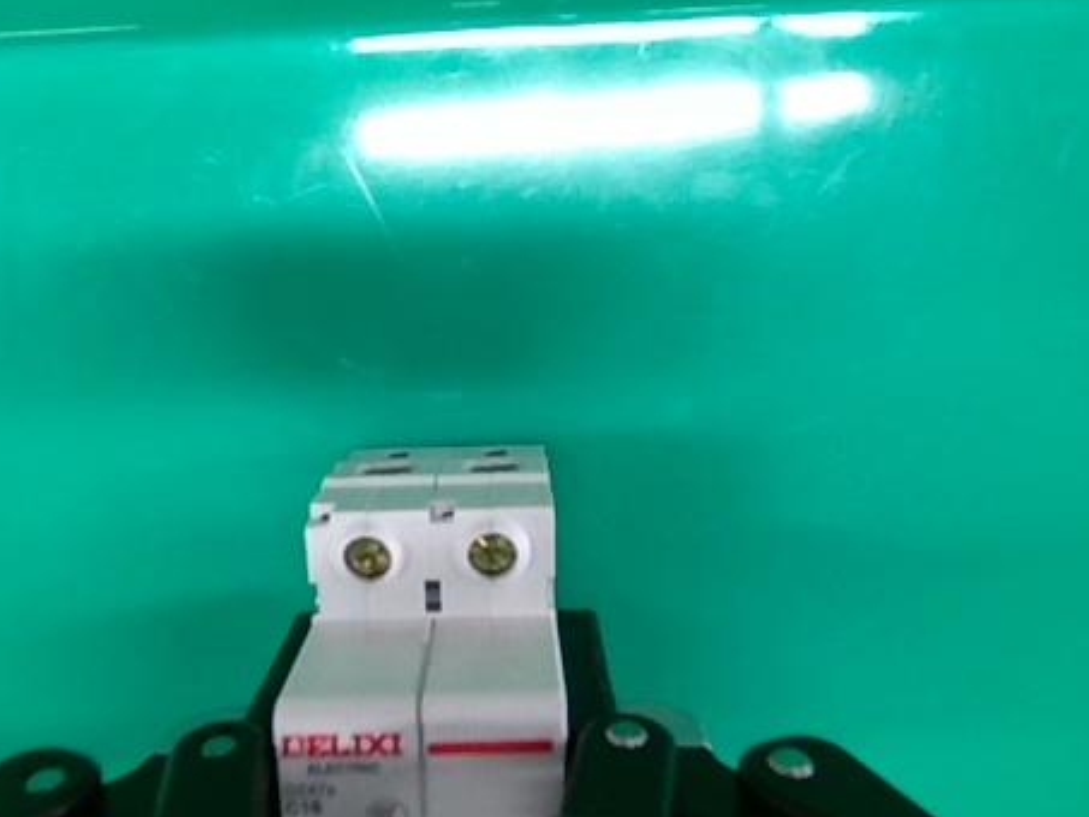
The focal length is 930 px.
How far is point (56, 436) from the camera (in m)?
0.174
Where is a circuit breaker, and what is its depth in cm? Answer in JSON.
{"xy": [421, 717], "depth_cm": 11.4}
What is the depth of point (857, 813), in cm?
9.9
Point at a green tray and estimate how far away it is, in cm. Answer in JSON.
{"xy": [784, 157], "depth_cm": 16.5}
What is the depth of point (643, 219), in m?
0.167
